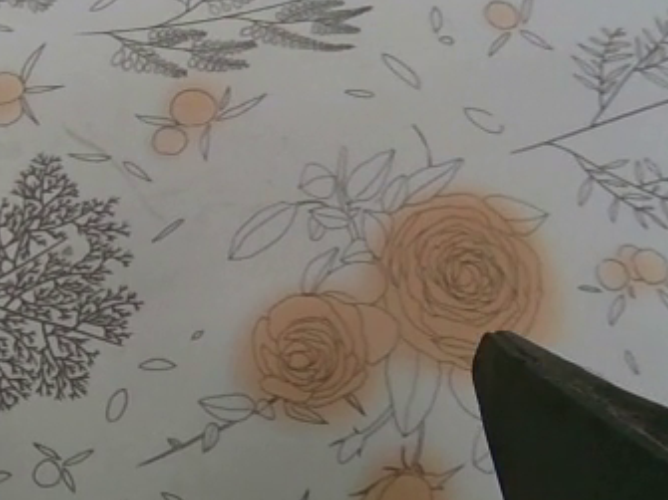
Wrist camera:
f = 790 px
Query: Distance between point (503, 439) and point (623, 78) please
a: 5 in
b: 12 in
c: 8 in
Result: a
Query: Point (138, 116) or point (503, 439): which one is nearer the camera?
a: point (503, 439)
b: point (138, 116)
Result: a
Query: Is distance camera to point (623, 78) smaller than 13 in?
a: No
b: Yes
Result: b
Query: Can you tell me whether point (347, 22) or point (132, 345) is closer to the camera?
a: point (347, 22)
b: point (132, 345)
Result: b
